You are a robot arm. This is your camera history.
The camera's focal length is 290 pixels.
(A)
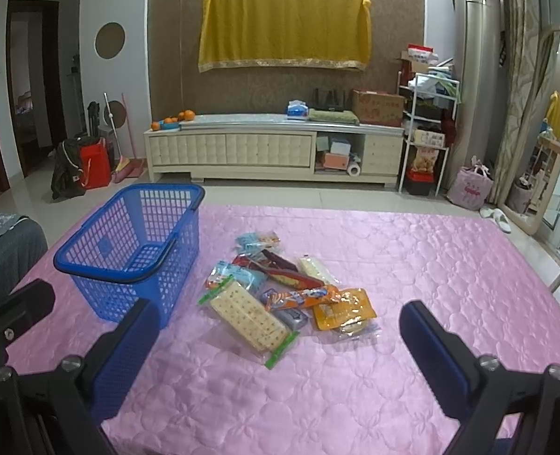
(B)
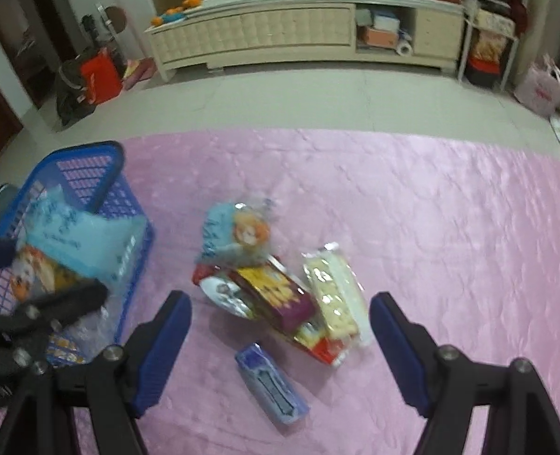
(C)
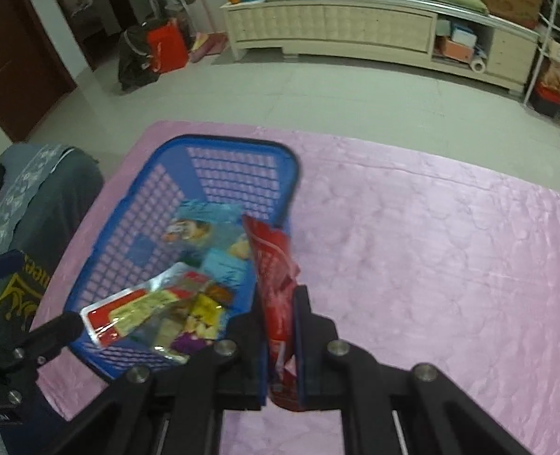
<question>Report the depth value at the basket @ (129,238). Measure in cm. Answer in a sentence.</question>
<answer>It's roughly 28.6 cm from the lens.</answer>
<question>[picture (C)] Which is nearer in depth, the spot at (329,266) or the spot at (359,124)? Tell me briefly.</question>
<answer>The spot at (329,266), I think.</answer>
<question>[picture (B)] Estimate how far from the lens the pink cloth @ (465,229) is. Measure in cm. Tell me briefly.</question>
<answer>Maybe 27.9 cm.</answer>
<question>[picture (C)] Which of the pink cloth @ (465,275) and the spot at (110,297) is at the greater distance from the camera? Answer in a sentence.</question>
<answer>That's the pink cloth @ (465,275).</answer>
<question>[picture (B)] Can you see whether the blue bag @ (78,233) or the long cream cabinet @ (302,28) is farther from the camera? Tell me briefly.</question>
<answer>The long cream cabinet.</answer>
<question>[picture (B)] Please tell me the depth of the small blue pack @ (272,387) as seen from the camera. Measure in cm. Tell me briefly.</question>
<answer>Roughly 20.9 cm.</answer>
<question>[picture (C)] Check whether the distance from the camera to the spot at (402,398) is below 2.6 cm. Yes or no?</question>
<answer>No.</answer>
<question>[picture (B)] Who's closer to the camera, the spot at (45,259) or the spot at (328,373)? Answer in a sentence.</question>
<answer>It looks like the spot at (45,259) is nearer.</answer>
